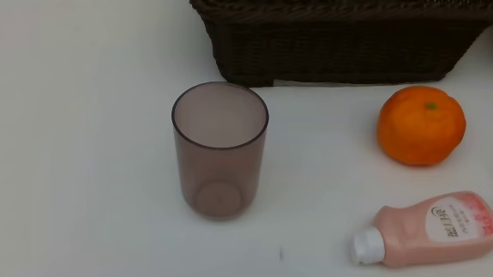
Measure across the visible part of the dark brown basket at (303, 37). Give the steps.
Actual span: about 24.9 cm
Edge pixels: (211, 39), (475, 39)
Span in pixels = 475 - 211 = 264 px
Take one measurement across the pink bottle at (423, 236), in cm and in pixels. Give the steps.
Actual span: about 4.8 cm
Edge pixels: (417, 204), (429, 263)
Span in pixels = sqrt((429 - 417)^2 + (263 - 204)^2) = 60 px
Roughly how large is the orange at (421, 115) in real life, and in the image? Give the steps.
Actual span: about 7.1 cm
Edge pixels: (421, 86), (421, 165)
Span in pixels = 165 - 86 = 79 px
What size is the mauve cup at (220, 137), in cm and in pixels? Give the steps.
Actual span: about 10.9 cm
Edge pixels: (220, 82), (220, 218)
Span in pixels = 218 - 82 = 136 px
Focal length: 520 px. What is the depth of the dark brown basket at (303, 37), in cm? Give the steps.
Distance from the camera = focal length * actual span / span in pixels = 520 * 24.9 / 264 = 49.0 cm
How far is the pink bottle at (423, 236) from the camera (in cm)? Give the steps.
Distance from the camera = focal length * actual span / span in pixels = 520 * 4.8 / 60 = 41.6 cm
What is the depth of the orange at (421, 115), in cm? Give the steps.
Distance from the camera = focal length * actual span / span in pixels = 520 * 7.1 / 79 = 46.7 cm
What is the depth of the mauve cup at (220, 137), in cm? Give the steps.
Distance from the camera = focal length * actual span / span in pixels = 520 * 10.9 / 136 = 41.7 cm
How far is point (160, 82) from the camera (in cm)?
54.1
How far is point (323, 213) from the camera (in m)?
0.45
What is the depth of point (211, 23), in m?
0.46
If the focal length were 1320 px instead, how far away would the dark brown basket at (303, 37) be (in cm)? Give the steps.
Distance from the camera = focal length * actual span / span in pixels = 1320 * 24.9 / 264 = 124.5 cm
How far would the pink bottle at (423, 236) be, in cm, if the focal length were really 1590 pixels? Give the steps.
Distance from the camera = focal length * actual span / span in pixels = 1590 * 4.8 / 60 = 127.2 cm
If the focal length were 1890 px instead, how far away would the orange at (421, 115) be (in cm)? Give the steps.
Distance from the camera = focal length * actual span / span in pixels = 1890 * 7.1 / 79 = 169.9 cm
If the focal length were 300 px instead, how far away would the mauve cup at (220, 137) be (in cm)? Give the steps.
Distance from the camera = focal length * actual span / span in pixels = 300 * 10.9 / 136 = 24.0 cm
